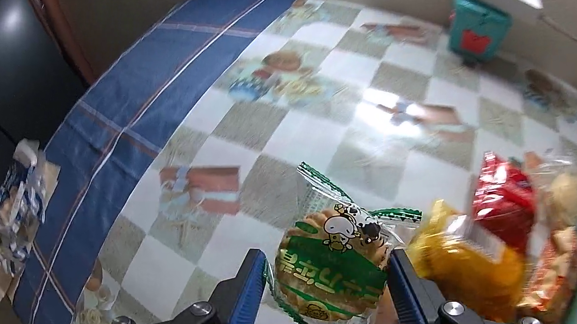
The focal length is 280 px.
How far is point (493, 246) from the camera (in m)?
0.180
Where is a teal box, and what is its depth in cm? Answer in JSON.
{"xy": [480, 26], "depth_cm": 28.5}
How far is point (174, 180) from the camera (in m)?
0.257
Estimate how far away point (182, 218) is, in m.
0.238
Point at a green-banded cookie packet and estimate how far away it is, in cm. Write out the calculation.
Location: (326, 276)
Opposite edges: (277, 251), (384, 285)
Span in the image = sqrt((384 - 277)^2 + (285 - 251)^2) = 112 px
Real span ≈ 4.6 cm
Depth = focal length * real span / span in the image = 280 * 4.6 / 112 = 11.5 cm
